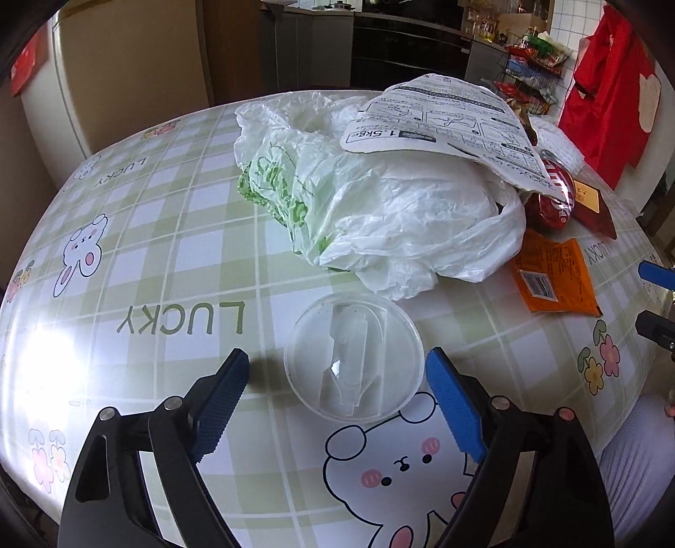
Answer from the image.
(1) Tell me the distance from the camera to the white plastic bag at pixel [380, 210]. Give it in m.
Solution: 0.100 m.
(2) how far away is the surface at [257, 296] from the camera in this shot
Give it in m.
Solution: 0.143 m.
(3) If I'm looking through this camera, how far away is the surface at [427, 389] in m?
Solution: 0.116 m.
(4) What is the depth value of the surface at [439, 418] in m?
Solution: 0.108 m.
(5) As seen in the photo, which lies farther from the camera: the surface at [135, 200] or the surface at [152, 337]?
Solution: The surface at [135, 200].
